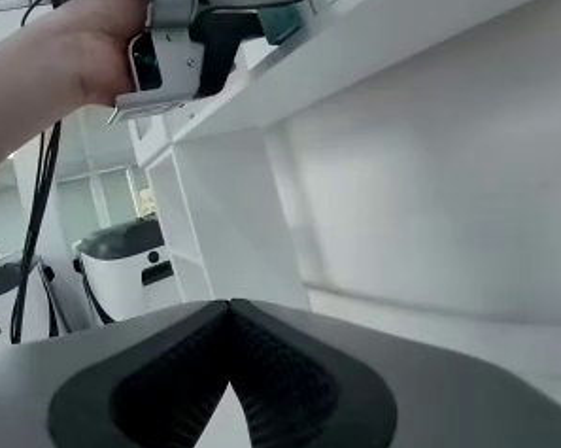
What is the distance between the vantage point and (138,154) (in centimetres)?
72.7

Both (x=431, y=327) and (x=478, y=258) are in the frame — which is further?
(x=431, y=327)

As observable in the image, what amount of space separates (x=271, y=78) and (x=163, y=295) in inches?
45.53

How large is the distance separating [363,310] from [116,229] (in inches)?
43.56

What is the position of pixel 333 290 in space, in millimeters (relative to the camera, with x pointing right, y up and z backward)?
(133, -167, -736)

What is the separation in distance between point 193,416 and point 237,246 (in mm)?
523

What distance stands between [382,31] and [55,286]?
74.71 inches

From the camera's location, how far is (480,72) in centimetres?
33.4

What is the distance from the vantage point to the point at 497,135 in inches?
13.91

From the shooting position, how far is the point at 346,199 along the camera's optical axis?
623 mm

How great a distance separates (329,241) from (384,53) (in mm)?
463

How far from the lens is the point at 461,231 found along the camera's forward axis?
44.8 cm

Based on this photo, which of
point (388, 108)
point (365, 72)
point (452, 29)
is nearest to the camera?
point (452, 29)

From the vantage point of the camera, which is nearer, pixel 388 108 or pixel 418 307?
pixel 388 108

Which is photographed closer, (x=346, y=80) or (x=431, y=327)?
(x=346, y=80)

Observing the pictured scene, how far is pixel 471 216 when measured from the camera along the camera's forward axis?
427mm

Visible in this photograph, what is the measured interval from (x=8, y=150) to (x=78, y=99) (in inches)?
2.45

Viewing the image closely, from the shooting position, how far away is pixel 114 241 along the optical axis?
1146 millimetres

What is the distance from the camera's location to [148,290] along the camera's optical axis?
1.171m

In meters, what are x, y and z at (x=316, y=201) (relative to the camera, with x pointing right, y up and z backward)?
(0.088, 0.054, -0.703)

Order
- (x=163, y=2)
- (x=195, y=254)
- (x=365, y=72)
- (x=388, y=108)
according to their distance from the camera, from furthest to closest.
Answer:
(x=195, y=254)
(x=388, y=108)
(x=365, y=72)
(x=163, y=2)

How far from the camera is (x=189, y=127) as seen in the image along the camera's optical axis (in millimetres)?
451

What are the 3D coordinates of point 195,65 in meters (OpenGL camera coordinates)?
(-0.055, 0.104, -0.164)
